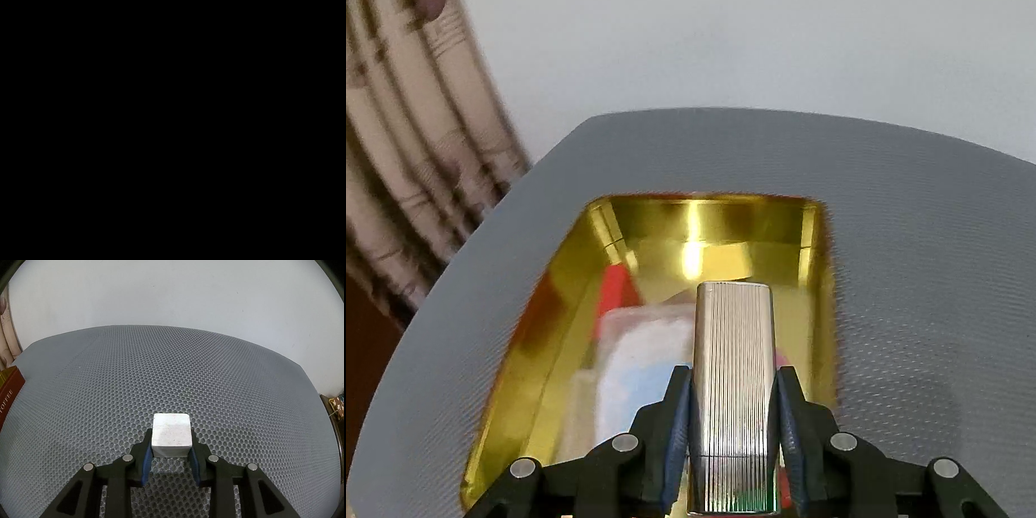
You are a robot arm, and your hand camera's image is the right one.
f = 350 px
Prompt: Tell me how far into the scene the gold tin tray at (534,356) sits, measured from the camera. Answer in cm. Round it.
Response: Around 21 cm.

Prompt: narrower than 6 cm, the ribbed silver metal case at (732,395)? Write 1 for yes and 0 for no.
Response: 1

Prompt: Hey, which is nearer the camera, the ribbed silver metal case at (732,395) or the grey honeycomb mat at (962,300)?
Response: That's the ribbed silver metal case.

